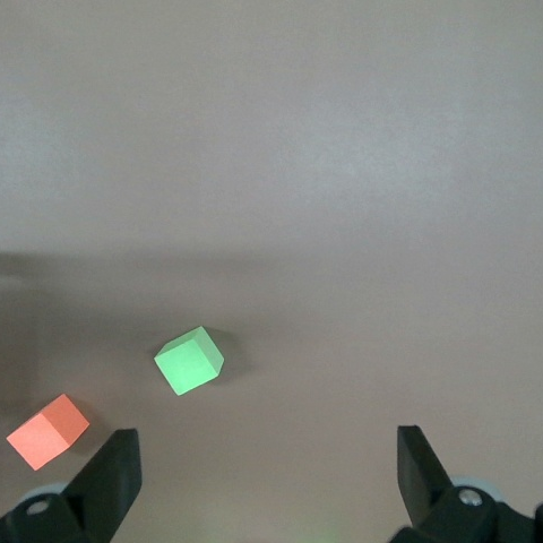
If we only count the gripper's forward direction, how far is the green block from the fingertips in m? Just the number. 0.385
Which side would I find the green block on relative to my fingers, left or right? left
